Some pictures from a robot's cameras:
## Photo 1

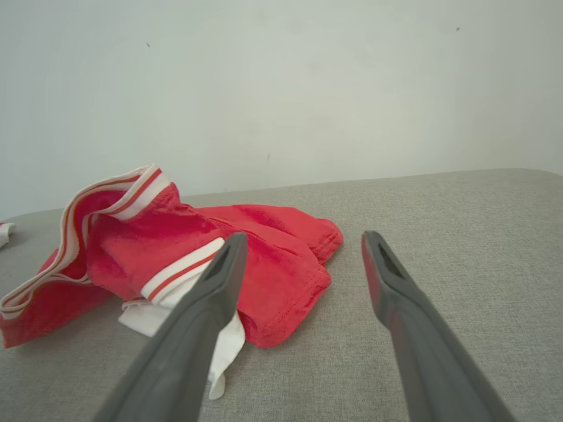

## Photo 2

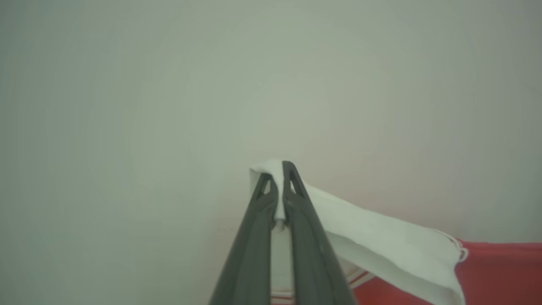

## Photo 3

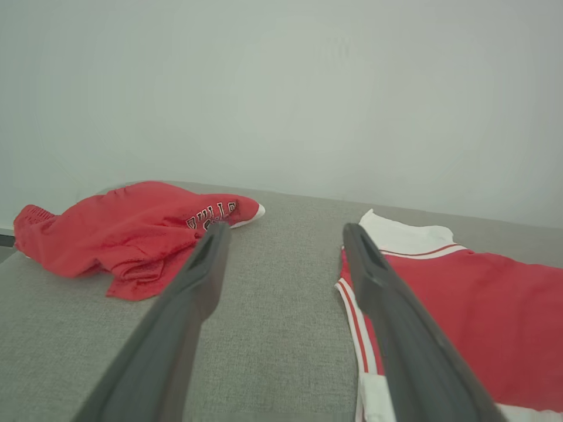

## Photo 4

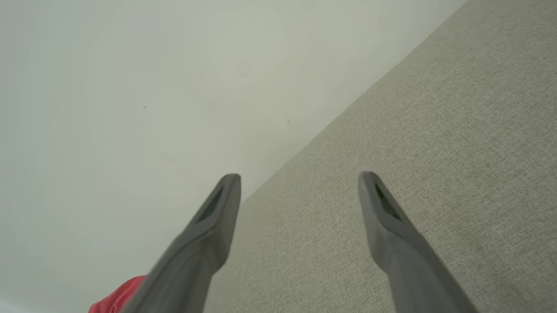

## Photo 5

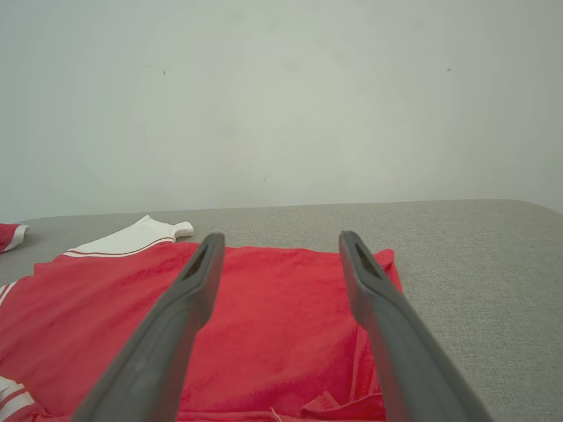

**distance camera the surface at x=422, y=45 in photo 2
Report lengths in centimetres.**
About 27.7 cm from the camera.

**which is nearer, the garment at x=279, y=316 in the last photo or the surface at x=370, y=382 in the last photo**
That would be the surface at x=370, y=382 in the last photo.

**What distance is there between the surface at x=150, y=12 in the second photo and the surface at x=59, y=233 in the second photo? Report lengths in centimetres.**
It comes to 21.2 cm.

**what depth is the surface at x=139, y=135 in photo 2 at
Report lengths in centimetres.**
Looks like 17.7 cm.

